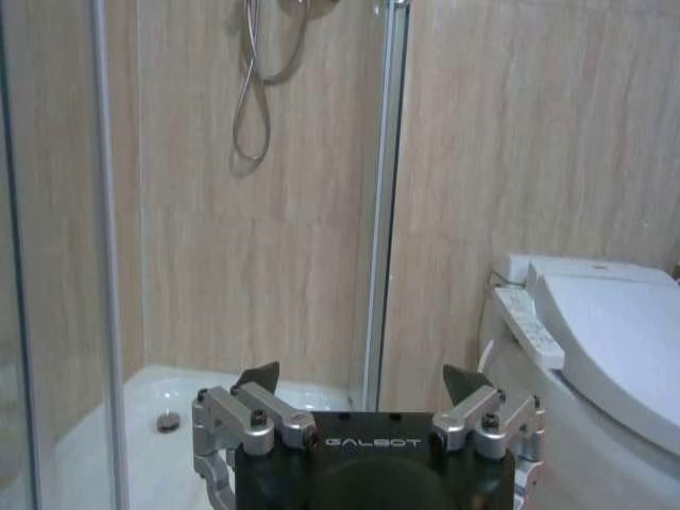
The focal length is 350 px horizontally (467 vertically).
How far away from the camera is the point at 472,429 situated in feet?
0.478

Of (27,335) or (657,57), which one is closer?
(27,335)

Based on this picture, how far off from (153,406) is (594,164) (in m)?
1.592

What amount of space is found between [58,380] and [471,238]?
1.259m

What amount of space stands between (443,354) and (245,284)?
2.375 feet

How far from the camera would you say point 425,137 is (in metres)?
1.172

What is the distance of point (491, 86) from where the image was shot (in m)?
1.154

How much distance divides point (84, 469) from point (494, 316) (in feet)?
3.807

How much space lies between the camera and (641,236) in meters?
1.204

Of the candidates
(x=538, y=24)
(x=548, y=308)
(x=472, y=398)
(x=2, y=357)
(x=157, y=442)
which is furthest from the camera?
(x=538, y=24)

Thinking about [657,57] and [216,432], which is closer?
[216,432]

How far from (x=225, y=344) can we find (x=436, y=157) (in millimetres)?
883

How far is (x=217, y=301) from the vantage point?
1.220m

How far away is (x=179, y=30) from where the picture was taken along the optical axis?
113.0 cm

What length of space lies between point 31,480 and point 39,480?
0.017 meters

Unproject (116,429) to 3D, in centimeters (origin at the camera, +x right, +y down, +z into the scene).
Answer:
(-32.5, 18.3, 48.7)

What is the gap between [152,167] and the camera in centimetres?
116.9

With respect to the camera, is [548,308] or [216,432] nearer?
[216,432]

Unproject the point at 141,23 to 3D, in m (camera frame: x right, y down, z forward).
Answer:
(-0.666, -0.568, 1.125)

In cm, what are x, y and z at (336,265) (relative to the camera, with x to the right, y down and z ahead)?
(-3.5, 2.0, 121.1)

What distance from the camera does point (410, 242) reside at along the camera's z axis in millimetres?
1208

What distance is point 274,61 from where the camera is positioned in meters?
1.143

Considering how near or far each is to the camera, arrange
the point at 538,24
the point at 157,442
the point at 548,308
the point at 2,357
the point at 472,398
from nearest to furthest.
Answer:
1. the point at 472,398
2. the point at 2,357
3. the point at 548,308
4. the point at 157,442
5. the point at 538,24
